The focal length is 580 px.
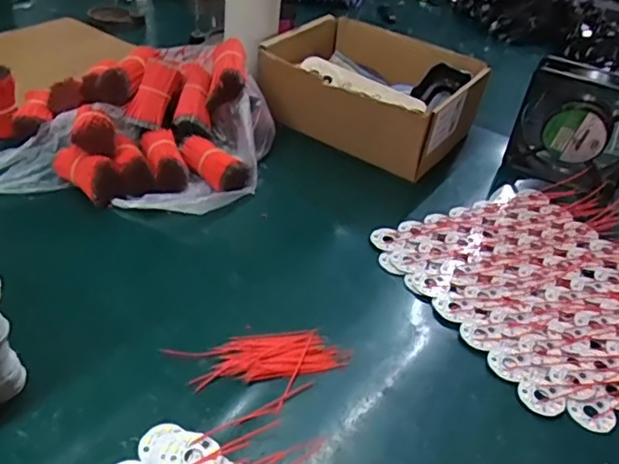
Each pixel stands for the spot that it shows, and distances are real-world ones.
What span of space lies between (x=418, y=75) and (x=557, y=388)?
441 mm

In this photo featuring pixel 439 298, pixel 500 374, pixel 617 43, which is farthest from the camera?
pixel 617 43

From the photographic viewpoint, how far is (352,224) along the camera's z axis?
0.55 m

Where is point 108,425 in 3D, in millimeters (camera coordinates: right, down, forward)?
(-123, 119, 354)

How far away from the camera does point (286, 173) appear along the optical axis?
0.62m

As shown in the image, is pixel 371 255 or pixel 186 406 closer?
pixel 186 406

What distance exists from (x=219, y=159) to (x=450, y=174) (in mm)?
251

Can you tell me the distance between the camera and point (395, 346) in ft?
1.43

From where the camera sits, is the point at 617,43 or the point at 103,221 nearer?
the point at 103,221

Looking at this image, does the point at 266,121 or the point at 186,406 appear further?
the point at 266,121

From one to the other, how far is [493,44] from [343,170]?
55.3 cm

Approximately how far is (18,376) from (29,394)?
0.02 m

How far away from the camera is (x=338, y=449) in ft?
1.18

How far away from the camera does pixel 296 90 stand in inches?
24.74

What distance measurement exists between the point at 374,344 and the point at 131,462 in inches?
7.40

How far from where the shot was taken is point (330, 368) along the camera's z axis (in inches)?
16.06

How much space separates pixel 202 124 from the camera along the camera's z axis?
59.0 centimetres

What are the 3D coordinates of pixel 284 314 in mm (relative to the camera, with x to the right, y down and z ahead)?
(-19, 63, 448)

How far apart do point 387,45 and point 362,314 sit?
40.1 centimetres

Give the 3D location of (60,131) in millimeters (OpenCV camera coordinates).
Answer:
(-245, -99, 565)

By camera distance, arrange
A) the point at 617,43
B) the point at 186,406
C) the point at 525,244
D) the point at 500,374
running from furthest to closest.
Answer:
1. the point at 617,43
2. the point at 525,244
3. the point at 500,374
4. the point at 186,406

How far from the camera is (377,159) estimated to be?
2.065 feet

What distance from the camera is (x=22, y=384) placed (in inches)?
14.21
